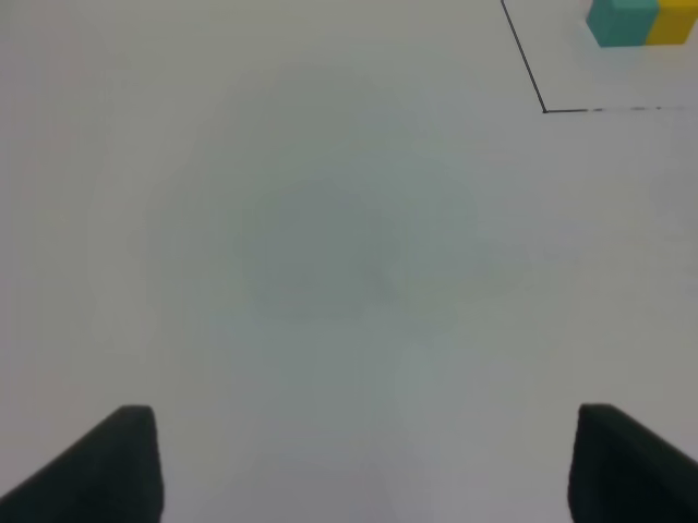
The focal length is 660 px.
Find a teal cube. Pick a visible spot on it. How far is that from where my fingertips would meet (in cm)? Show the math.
Where the fingertips would meet: at (373, 426), depth ≈ 12.4 cm
Teal cube: at (618, 22), depth ≈ 56.2 cm
Ahead = object depth − fingertip depth = 56.2 − 12.4 = 43.8 cm
Right of the fingertips ≈ 21.9 cm
Down from the fingertips ≈ -23.5 cm
Total distance = √(ahead² + right² + down²) = √(43.8² + 21.9² + (-23.5)²) = 54.3 cm
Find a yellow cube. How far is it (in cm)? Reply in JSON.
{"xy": [677, 27], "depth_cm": 56.9}
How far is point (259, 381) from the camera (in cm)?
37.9
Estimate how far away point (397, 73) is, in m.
0.550
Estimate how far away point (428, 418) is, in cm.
36.9
